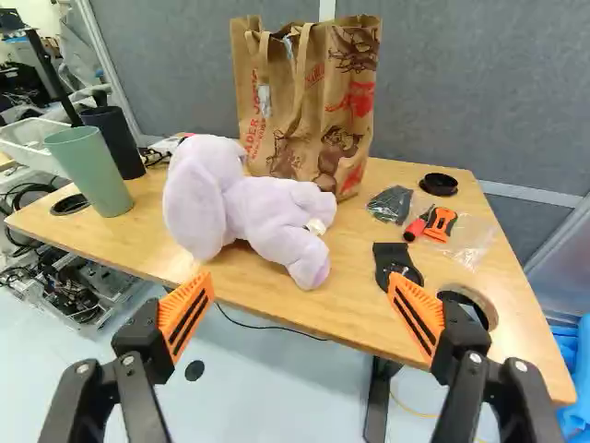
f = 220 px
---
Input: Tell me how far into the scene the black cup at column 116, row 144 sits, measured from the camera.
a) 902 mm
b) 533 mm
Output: b)
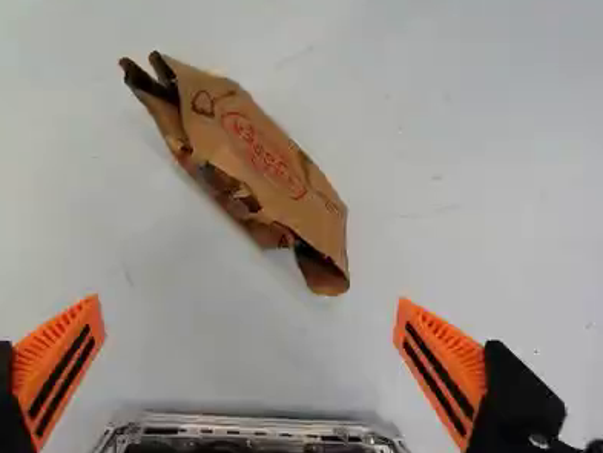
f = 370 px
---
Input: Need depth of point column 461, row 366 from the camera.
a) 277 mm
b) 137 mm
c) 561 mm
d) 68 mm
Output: b)
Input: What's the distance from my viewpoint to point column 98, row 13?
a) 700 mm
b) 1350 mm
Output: a)
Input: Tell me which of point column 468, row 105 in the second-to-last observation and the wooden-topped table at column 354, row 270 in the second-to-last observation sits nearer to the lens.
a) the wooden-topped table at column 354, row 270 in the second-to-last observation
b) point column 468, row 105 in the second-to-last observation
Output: a)
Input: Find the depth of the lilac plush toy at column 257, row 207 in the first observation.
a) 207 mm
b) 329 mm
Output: b)
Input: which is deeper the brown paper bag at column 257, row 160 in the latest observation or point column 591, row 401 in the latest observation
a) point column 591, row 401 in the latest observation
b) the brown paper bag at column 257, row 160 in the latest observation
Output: a)
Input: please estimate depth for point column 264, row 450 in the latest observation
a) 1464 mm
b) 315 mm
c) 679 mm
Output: c)
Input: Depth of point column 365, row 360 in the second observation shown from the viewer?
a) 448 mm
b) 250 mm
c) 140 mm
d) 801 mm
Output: d)
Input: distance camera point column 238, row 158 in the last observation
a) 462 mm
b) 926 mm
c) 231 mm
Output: a)
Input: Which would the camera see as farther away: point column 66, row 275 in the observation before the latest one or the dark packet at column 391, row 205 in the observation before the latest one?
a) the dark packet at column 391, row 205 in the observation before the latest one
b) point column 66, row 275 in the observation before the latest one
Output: b)
